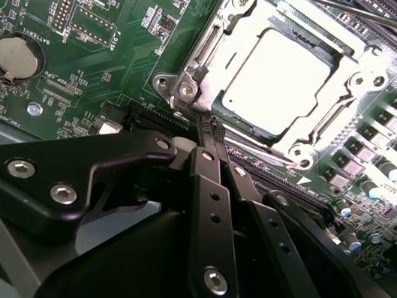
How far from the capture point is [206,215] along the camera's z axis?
0.276 feet

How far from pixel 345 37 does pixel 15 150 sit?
145mm

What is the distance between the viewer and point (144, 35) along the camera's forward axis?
0.456 feet

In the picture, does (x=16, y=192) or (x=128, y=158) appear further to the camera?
(x=128, y=158)

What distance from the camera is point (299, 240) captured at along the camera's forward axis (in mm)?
106

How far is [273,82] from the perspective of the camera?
0.145 m

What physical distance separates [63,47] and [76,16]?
16mm

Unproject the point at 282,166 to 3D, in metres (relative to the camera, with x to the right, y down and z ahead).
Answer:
(0.049, 0.011, 0.177)

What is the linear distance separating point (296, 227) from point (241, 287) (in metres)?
0.041

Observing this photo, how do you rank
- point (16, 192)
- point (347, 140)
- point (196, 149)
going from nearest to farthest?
point (16, 192) < point (196, 149) < point (347, 140)

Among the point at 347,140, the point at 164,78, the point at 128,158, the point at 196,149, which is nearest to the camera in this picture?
the point at 128,158

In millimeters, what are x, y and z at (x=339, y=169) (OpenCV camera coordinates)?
(82, 12, 178)

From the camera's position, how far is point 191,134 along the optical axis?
0.164m

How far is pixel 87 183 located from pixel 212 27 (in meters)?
0.093

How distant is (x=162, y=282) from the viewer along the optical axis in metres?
0.068

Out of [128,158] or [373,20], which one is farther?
[373,20]

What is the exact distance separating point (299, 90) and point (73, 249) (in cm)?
12.3

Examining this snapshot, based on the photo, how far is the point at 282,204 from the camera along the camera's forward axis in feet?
0.389

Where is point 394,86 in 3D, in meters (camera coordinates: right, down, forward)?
(0.100, -0.032, 0.157)

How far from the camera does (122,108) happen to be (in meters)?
0.140

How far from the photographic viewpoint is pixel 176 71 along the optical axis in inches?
5.83
